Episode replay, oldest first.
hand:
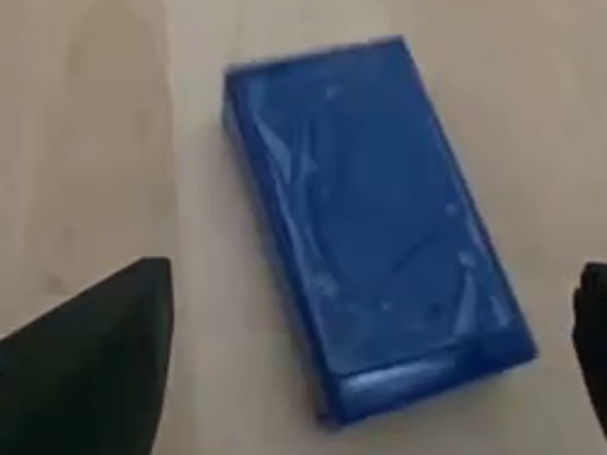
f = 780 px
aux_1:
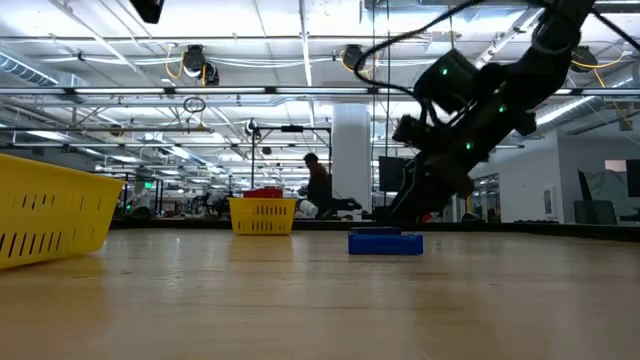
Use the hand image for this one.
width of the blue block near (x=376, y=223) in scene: 35 millimetres
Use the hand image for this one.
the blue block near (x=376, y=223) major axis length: 62 millimetres
